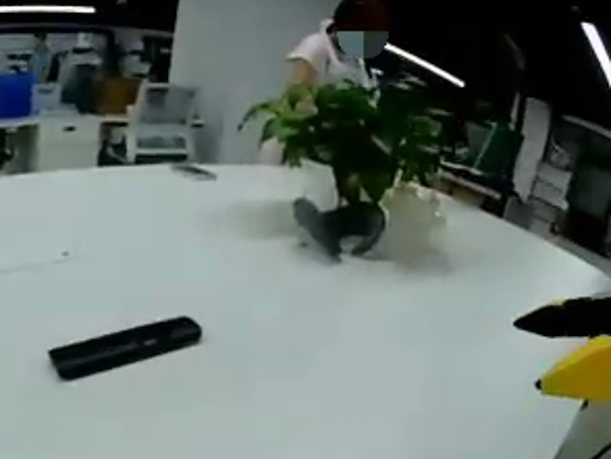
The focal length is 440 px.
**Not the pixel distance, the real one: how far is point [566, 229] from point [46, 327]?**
Going straight from point [566, 229] to point [46, 327] covers 258.5 inches.

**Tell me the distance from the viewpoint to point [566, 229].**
In camera coordinates, point [566, 229] has a depth of 218.5 inches.

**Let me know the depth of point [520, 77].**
From the viewpoint of this photo, point [520, 77] is 73.6 inches away.

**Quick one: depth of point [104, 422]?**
The range from the camera to point [104, 422] is 11.1 inches.

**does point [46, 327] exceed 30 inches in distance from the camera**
No.

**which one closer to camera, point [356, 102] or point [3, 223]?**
Comparing point [356, 102] and point [3, 223], the smaller distance from the camera belongs to point [3, 223].

